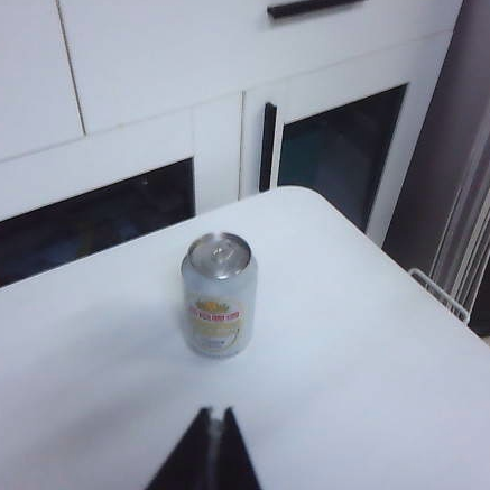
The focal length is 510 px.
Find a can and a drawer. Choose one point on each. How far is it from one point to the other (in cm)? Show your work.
Can: at (219, 270), depth ≈ 41.6 cm
Drawer: at (169, 30), depth ≈ 52.5 cm
Gap across the image ≈ 24.4 cm
Depth gap = 52.5 − 41.6 = 10.9 cm
Distance = √(gap across the image² + depth gap²) = √(24.4² + 10.9²) = 26.7 cm
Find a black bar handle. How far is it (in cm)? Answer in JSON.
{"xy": [302, 7], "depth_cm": 59.4}
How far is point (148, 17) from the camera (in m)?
0.50
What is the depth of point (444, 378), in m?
0.49
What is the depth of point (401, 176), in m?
1.02
